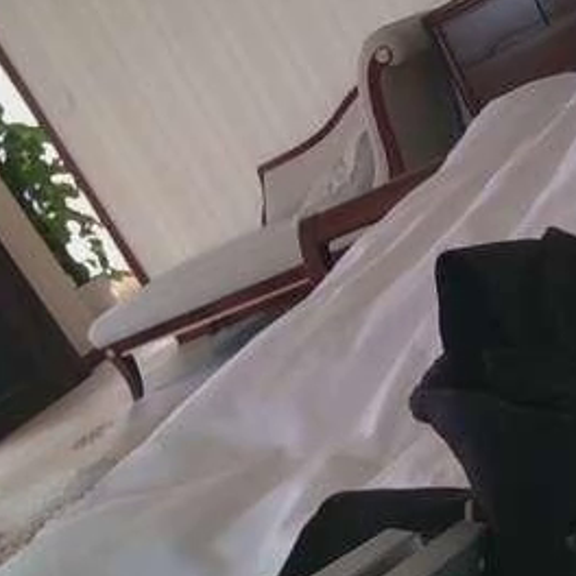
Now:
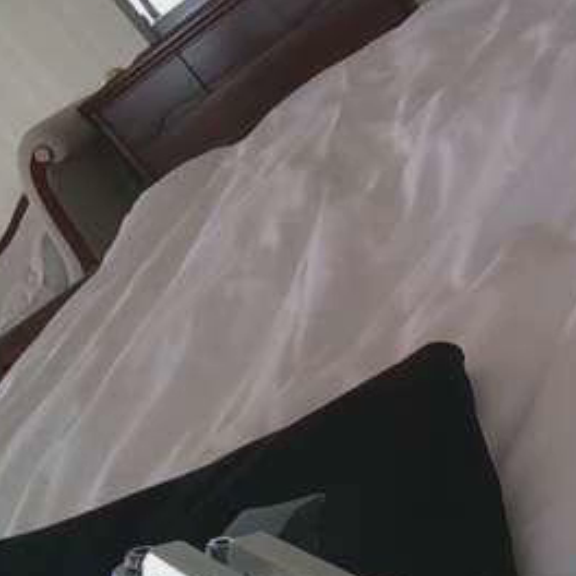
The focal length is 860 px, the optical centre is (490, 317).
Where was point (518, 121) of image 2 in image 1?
out of view
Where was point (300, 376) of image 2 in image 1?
out of view
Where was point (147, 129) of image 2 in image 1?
[479, 52]
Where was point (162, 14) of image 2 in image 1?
out of view
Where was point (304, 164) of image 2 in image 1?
out of view
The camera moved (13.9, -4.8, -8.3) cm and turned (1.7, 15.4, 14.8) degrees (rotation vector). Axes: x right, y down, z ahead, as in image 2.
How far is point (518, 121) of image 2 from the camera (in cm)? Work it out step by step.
In image 1: out of view, so can't triangulate
Estimated depth ~ 59.7 cm
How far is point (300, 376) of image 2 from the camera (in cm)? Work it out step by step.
In image 1: out of view, so can't triangulate
Estimated depth ~ 49.1 cm
